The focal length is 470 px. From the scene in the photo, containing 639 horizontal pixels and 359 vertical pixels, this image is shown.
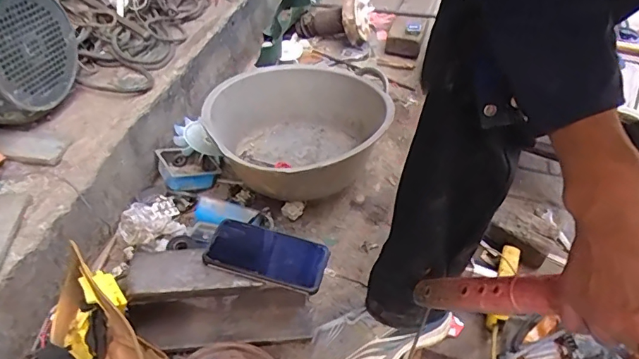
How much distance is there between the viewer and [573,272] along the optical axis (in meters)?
0.356

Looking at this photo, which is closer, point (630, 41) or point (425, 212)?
point (425, 212)

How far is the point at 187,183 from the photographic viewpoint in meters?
0.938

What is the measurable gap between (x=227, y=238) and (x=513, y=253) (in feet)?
2.128

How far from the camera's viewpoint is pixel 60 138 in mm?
820

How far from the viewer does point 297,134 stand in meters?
1.107

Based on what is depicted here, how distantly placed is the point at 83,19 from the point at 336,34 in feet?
2.397

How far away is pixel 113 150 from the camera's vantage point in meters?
0.827

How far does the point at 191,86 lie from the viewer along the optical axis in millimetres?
1066

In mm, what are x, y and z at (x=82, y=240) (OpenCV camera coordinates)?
(-397, 102, 795)

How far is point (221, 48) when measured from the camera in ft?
3.899

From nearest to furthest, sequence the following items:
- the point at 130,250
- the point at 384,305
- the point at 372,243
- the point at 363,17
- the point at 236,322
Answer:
1. the point at 384,305
2. the point at 236,322
3. the point at 130,250
4. the point at 372,243
5. the point at 363,17

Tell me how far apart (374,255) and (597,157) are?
0.586 m

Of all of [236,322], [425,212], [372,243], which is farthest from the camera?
[372,243]

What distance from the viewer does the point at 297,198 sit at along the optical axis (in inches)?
36.03

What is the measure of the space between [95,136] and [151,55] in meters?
0.268

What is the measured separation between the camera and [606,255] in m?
0.327

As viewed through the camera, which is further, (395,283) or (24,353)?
(24,353)

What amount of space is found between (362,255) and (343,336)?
0.745 feet

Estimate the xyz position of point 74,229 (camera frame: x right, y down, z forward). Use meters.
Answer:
(-0.397, 0.082, 0.769)

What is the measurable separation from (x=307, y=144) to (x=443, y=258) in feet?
1.722

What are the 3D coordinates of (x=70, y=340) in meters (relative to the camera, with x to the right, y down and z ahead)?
(-0.357, 0.232, 0.683)

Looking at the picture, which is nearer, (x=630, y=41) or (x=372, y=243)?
(x=372, y=243)
